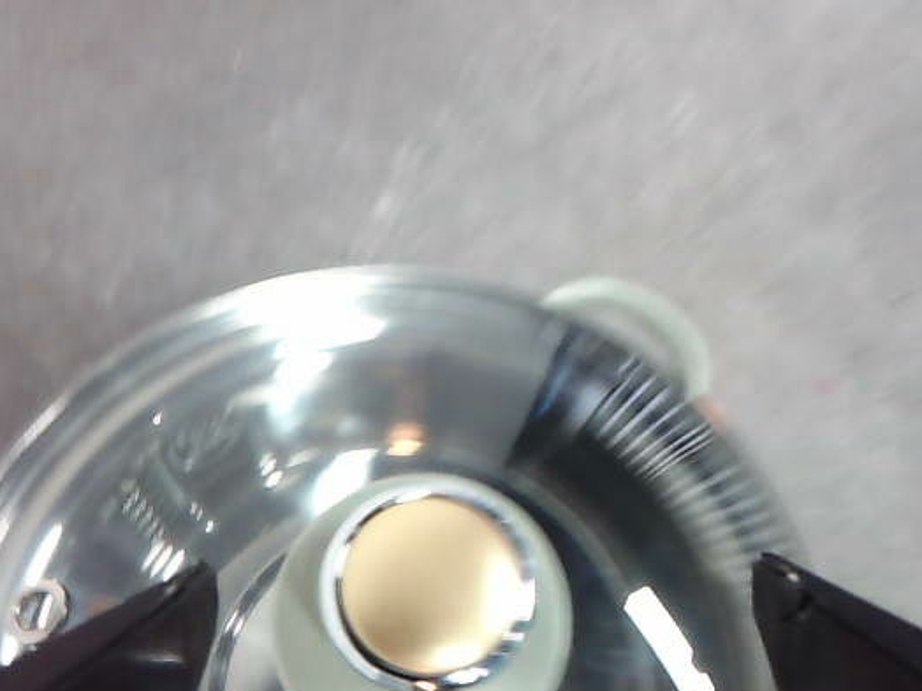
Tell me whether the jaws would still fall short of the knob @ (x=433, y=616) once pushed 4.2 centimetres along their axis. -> no
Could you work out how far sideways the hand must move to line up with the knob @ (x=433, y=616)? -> left by 1.1 centimetres
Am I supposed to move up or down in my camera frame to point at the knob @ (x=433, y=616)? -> down
